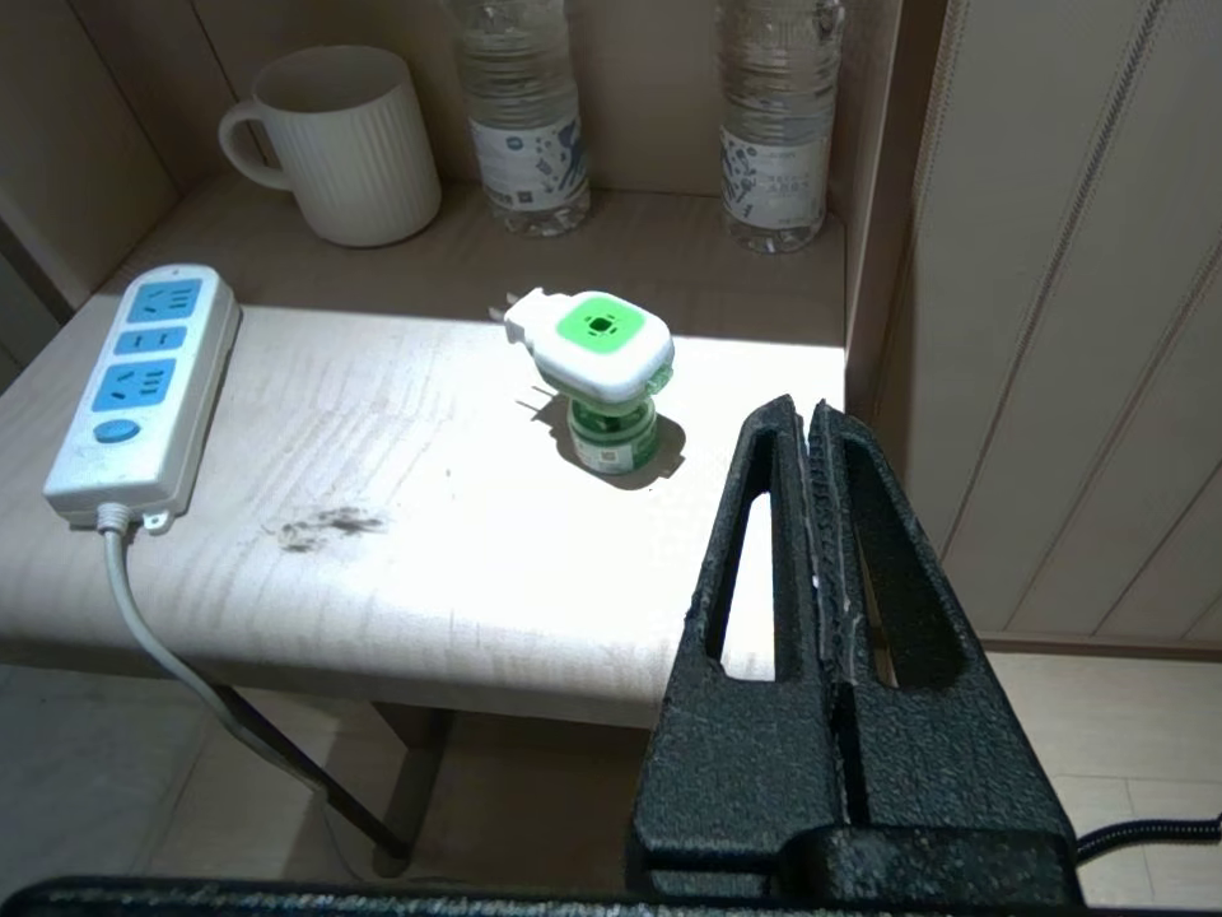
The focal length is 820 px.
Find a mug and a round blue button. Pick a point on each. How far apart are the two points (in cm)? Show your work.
Mug: at (343, 74), depth ≈ 48.9 cm
Round blue button: at (116, 431), depth ≈ 38.2 cm
Offset across the image ≈ 22.4 cm
Depth offset = 48.9 − 38.2 = 10.7 cm
Total distance = √(offset across the image² + depth offset²) = √(22.4² + 10.7²) = 24.8 cm
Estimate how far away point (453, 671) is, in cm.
35.9
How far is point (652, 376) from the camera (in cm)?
34.1
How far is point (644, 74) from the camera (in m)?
0.495
